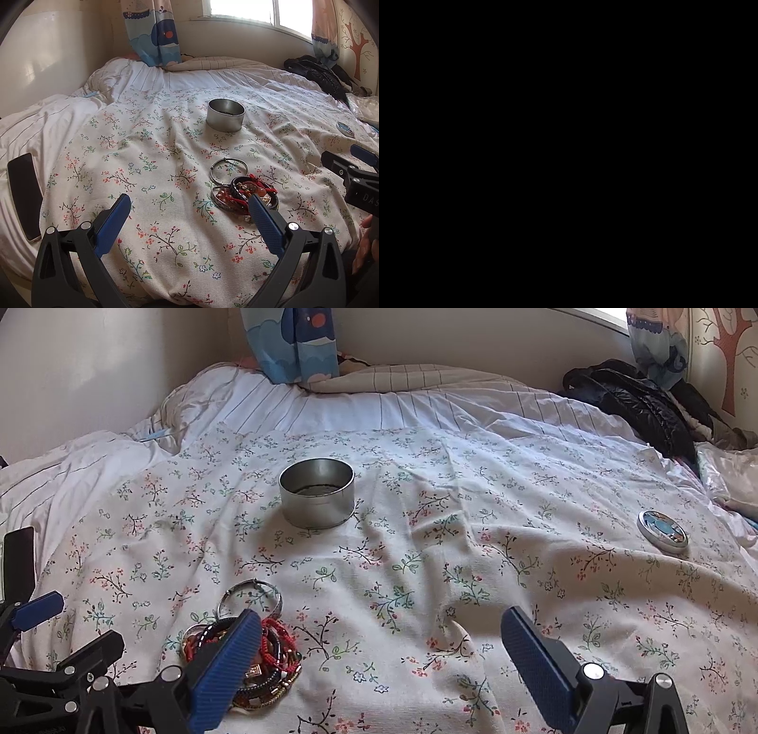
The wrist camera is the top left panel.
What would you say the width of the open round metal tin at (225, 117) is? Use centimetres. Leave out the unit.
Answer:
9.2
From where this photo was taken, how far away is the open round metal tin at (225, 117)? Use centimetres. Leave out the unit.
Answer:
32.4
